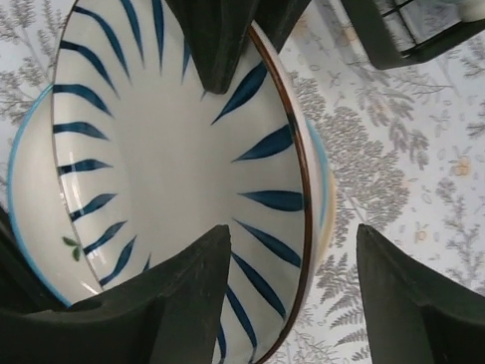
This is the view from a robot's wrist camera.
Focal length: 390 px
Prompt: Looking at the image, are the gripper's fingertips to the left or to the right of the large blue-striped plate @ (x=162, y=159)?
Response: right

Prompt: which way from the gripper is the rack @ (x=377, y=11) in the image, left or right?
Response: right

Prompt: For the rack @ (x=377, y=11) to reach the large blue-striped plate @ (x=162, y=159), which vertical direction in the image does it need to move?
Response: down

